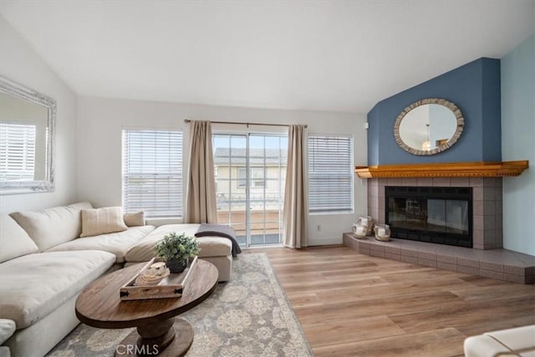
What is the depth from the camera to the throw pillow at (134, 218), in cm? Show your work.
Opposite edges: (123, 219), (145, 219)
Real span across the line of sight ≈ 31.5 cm
Apparent span = 145 − 123 = 22 px
Focal length ≈ 220 px
Distance from the camera = focal length × real span ÷ apparent span = 220 × 31.5 ÷ 22 = 315.0 cm
